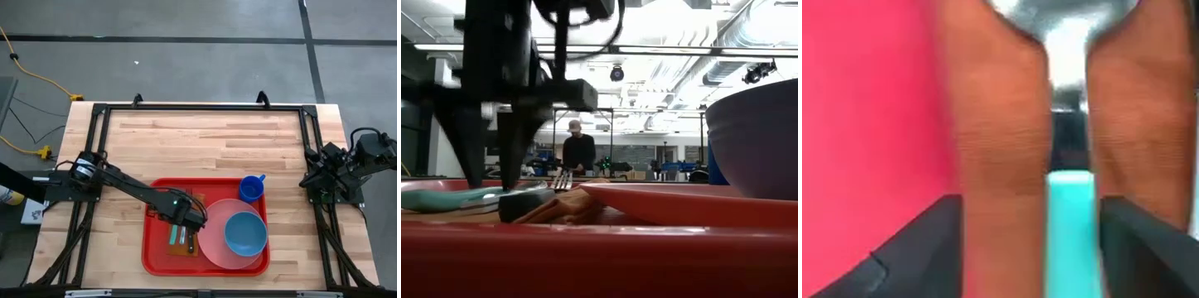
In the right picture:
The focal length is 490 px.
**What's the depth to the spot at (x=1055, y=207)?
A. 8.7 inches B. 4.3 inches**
B

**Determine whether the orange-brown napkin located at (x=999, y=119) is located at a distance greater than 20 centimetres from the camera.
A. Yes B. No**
B

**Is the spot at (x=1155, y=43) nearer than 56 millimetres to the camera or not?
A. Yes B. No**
B

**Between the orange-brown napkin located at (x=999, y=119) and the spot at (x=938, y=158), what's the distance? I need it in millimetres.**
20 millimetres

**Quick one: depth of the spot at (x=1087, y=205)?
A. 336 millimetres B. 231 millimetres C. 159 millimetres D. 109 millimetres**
D

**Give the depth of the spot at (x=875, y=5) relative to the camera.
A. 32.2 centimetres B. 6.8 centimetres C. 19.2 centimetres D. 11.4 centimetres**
D

